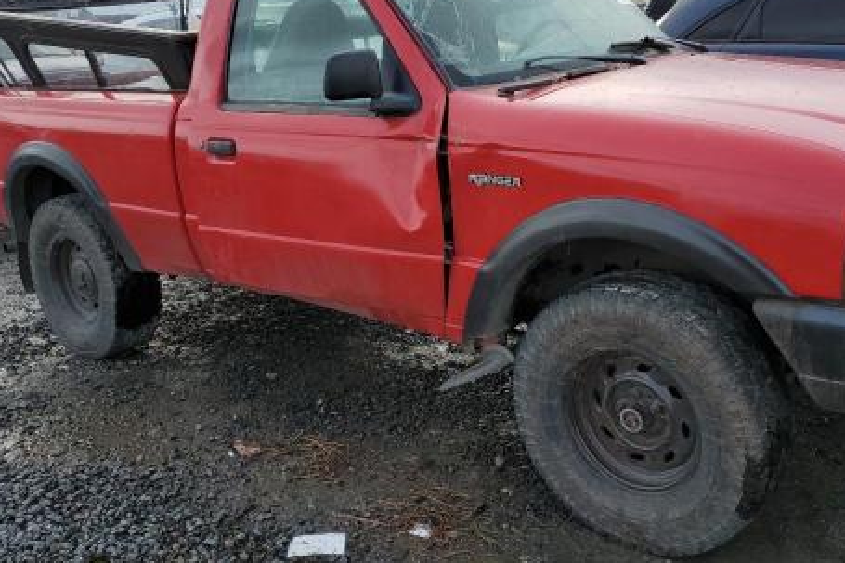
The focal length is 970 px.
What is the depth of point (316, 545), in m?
3.236
